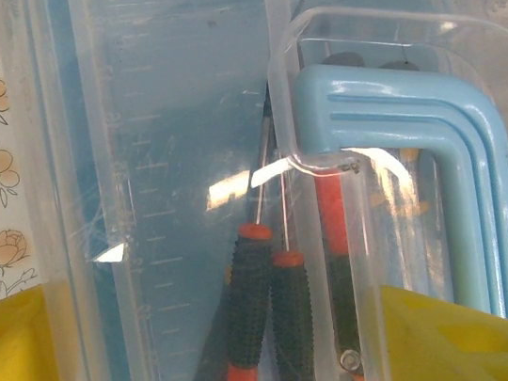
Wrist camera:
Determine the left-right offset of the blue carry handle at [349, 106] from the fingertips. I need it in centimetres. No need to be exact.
Right 3 cm.

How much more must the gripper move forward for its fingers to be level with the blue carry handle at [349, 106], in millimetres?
About 15 mm.

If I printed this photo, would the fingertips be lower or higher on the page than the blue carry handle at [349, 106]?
Lower.

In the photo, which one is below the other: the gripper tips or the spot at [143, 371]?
The spot at [143, 371].

